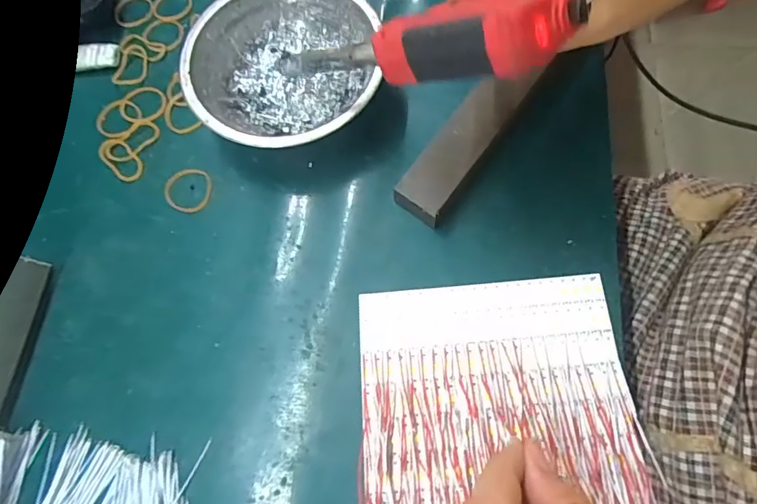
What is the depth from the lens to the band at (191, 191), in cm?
31.2
